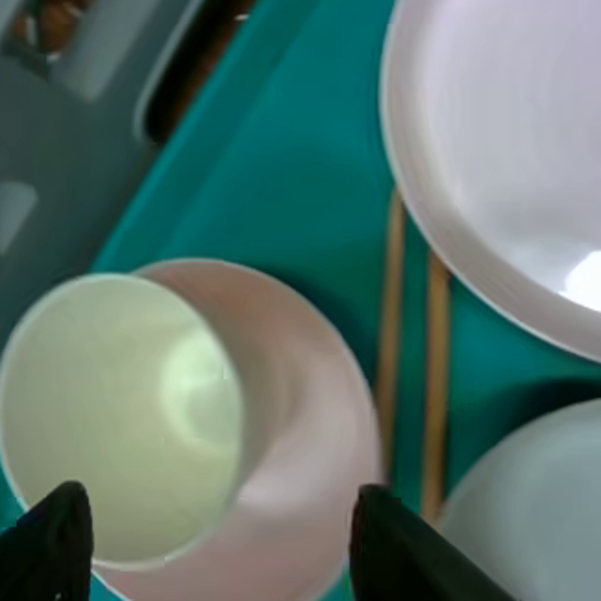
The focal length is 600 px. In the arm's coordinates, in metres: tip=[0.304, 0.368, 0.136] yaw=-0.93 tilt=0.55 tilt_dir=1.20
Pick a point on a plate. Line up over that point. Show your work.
Plate: at (600, 87)
Going straight down, the gripper lands at: (334, 398)
Gap right in the picture ≈ 0.090 m
Gap up in the picture ≈ 0.107 m
Picture right, in the arm's axes = (cos(yaw), sin(yaw)) = (cos(-0.93), sin(-0.93)) = (0.598, -0.802)
Picture up, in the arm's axes = (-sin(yaw), cos(yaw)) = (0.802, 0.598)
Move = gap right × picture right + gap up × picture up = 0.090 × (0.598, -0.802) + 0.107 × (0.802, 0.598) = (0.140, -0.008) m
New position = tip + move = (0.304, 0.368) + (0.140, -0.008) = (0.444, 0.360) m
Length of the move = √(0.140² + (-0.008)²) = 0.140 m
Lined up to begin with (within 0.02 m)? 0.140 ≥ 0.02, so no
